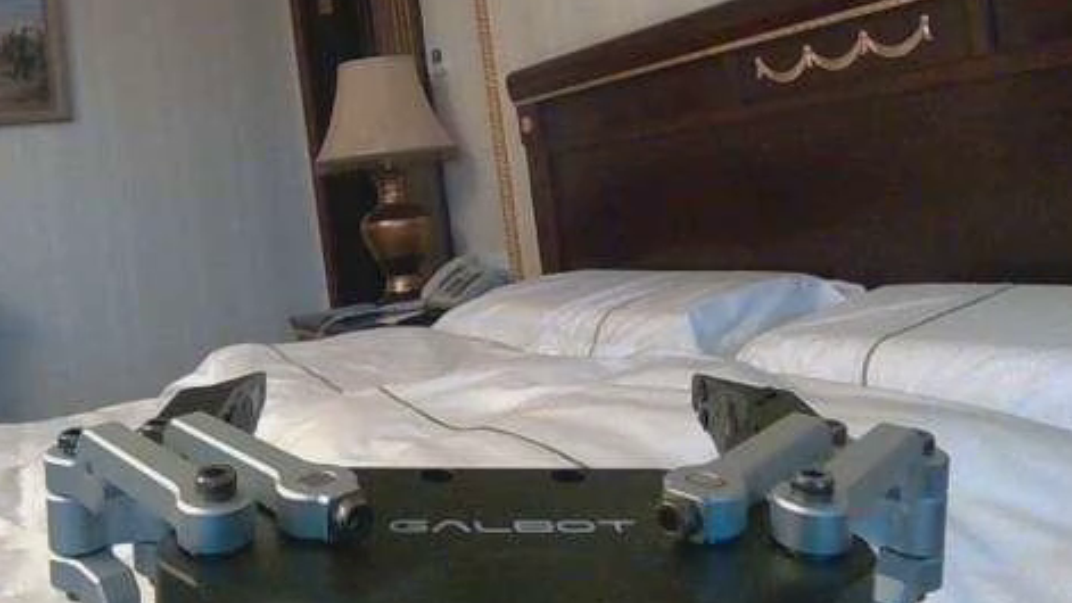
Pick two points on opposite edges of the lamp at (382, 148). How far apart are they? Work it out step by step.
Actual size ≈ 58.5 cm
Endpoints: (343, 65), (427, 242)
Apparent size = √((427 - 343)² + (242 - 65)²) = 196 px
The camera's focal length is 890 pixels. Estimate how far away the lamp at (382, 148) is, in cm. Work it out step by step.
Depth = focal length · actual size / apparent size = 890 · 58.5 / 196 = 265.6 cm
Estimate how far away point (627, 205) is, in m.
2.025
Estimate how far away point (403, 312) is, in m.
2.360
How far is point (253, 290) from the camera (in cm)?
381.6
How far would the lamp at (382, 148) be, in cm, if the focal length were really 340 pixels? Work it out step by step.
Depth = focal length · actual size / apparent size = 340 · 58.5 / 196 = 101.5 cm
